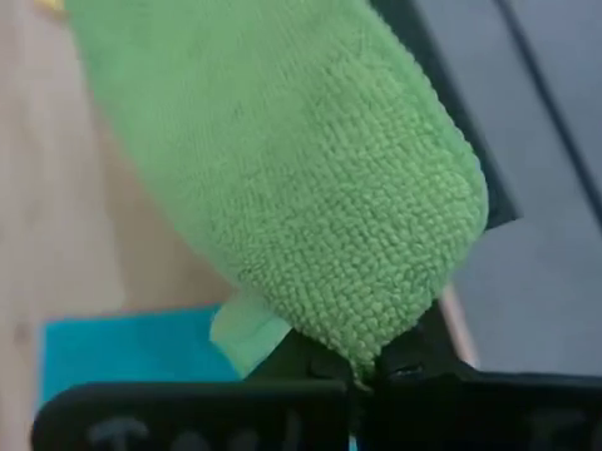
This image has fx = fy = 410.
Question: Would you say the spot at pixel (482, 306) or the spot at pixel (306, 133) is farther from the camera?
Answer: the spot at pixel (482, 306)

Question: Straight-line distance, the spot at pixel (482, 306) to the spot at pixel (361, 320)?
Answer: 141 centimetres

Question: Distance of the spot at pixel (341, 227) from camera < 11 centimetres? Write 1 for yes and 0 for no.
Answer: 1

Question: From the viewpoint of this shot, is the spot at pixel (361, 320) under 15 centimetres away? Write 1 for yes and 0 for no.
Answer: 1

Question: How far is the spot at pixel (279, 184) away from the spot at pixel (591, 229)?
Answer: 181 centimetres

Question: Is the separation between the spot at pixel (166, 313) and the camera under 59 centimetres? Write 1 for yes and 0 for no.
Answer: 1

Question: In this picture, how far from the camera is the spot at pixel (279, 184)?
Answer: 10 centimetres

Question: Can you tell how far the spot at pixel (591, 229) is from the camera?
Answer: 154 centimetres

